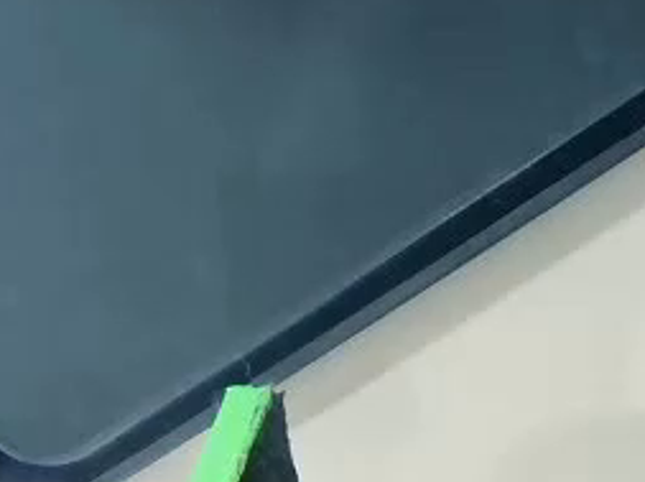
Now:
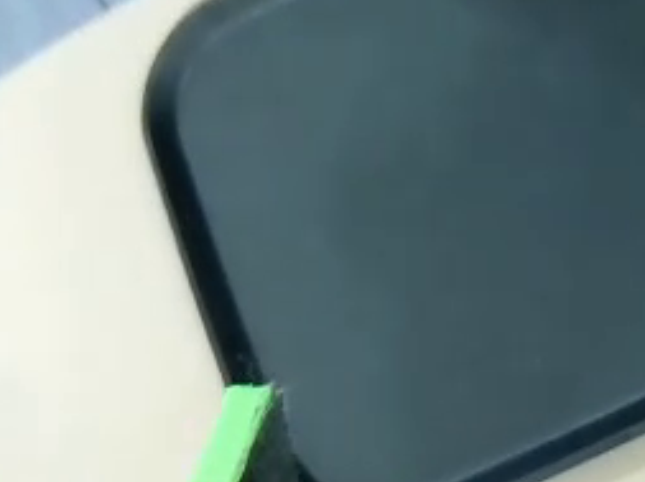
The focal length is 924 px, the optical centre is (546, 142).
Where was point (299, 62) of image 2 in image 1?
out of view
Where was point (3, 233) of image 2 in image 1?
out of view
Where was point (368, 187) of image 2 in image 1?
[2, 58]
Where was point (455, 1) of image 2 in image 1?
out of view
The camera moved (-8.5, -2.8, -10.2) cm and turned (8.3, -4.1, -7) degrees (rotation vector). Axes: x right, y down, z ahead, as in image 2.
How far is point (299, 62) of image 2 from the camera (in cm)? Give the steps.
In image 1: out of view, so can't triangulate
Depth ≈ 41.4 cm
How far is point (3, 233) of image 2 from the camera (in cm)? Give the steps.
In image 1: out of view, so can't triangulate
Depth ≈ 41.8 cm
